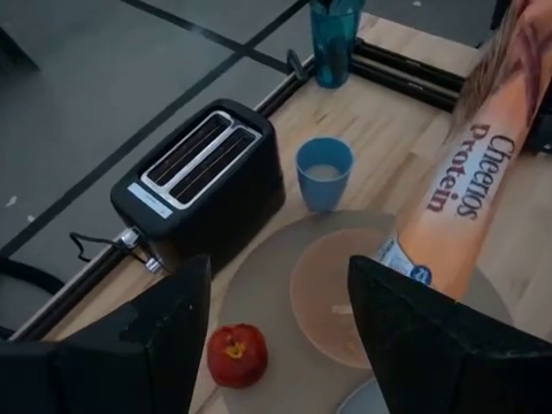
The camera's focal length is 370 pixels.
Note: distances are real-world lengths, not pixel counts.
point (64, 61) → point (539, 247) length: 106.2 inches
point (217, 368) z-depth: 16.0 inches
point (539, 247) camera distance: 21.3 inches
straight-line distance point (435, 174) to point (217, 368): 11.9 inches
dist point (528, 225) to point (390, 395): 23.0 inches
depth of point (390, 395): 3.3 inches
